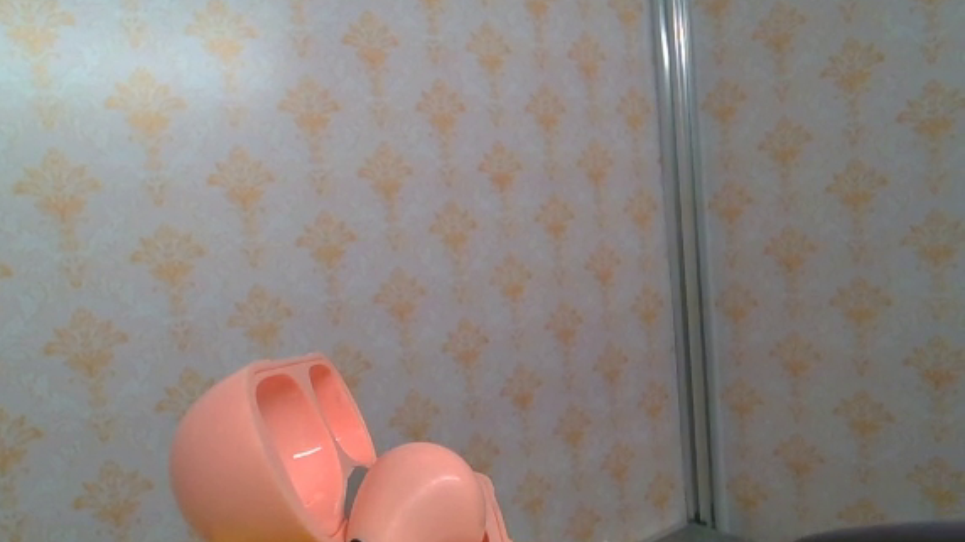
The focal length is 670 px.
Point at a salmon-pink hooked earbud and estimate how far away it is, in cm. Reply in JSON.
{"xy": [415, 525], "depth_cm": 7.0}
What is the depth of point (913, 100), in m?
0.635
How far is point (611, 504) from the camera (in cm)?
83.0
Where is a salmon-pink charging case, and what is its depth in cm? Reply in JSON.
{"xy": [265, 453], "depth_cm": 6.0}
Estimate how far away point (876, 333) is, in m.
0.695
